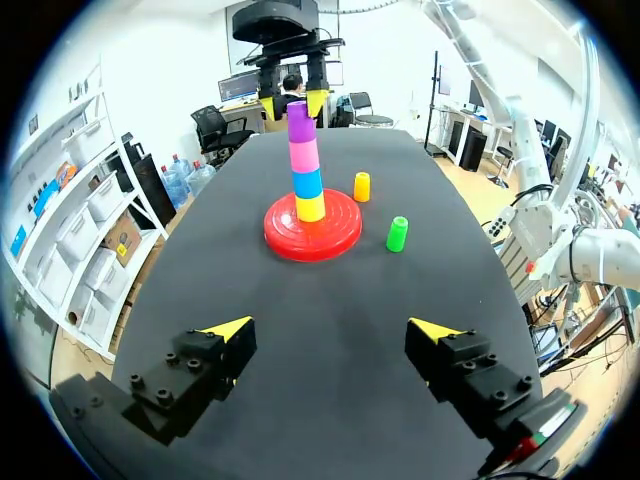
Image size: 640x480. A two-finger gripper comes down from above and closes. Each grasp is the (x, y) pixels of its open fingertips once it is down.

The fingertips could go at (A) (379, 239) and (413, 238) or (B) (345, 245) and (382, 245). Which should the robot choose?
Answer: A

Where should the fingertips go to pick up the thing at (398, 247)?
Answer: [[382, 233], [410, 241]]

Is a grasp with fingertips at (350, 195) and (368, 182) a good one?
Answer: Yes

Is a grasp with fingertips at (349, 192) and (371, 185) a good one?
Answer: Yes

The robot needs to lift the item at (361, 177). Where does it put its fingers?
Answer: [[349, 188], [374, 190]]

